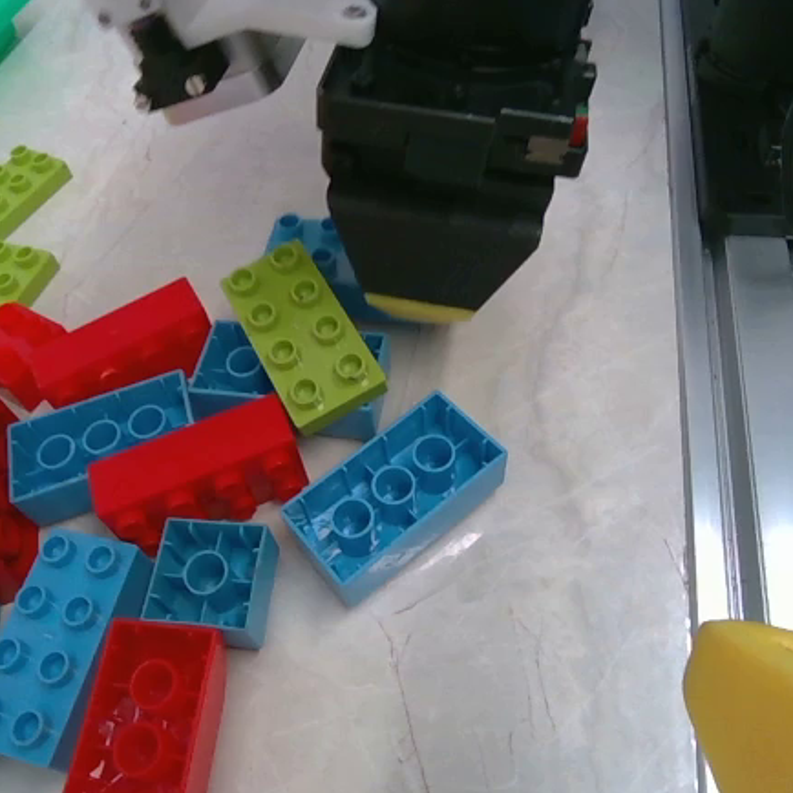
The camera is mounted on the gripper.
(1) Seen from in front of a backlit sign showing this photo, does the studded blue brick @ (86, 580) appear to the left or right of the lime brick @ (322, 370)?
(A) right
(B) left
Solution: (B) left
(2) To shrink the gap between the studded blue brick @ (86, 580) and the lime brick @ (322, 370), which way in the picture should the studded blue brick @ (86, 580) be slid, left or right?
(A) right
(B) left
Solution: (A) right
